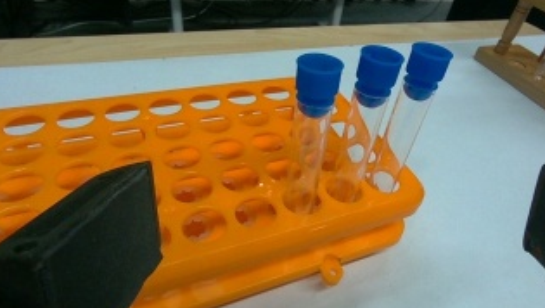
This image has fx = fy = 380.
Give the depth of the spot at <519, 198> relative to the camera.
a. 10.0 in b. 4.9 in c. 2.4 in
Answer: a. 10.0 in
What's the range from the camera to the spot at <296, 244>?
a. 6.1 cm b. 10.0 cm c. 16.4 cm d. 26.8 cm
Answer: c. 16.4 cm
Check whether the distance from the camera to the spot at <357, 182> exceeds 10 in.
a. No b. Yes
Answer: a. No
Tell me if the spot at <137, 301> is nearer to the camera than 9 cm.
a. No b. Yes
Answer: a. No
